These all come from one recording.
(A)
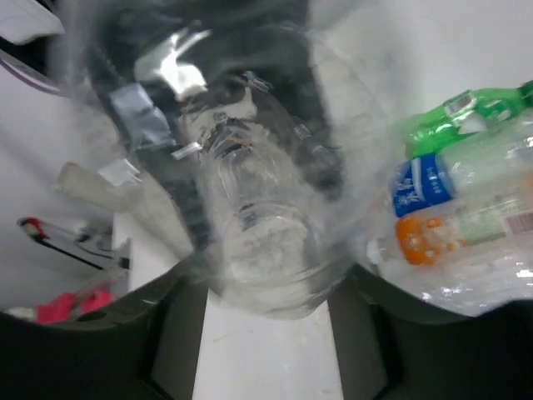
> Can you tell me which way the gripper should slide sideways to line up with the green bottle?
right
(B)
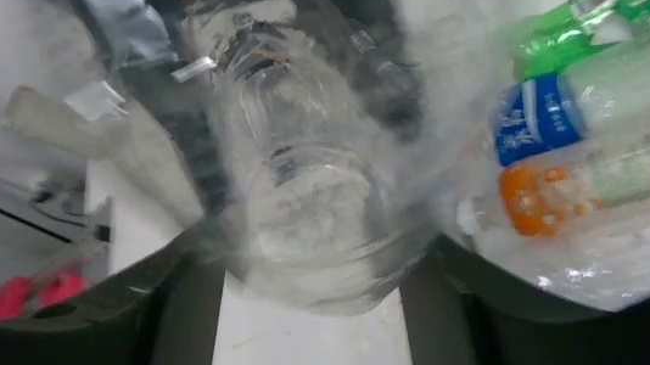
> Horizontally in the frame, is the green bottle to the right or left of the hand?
right
